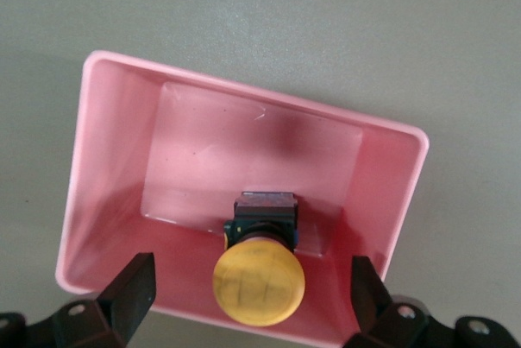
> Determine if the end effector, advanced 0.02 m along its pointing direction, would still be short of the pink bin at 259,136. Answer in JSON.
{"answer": true}
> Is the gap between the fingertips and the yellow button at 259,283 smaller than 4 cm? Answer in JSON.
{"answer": true}
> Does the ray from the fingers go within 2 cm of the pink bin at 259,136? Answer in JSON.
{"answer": false}
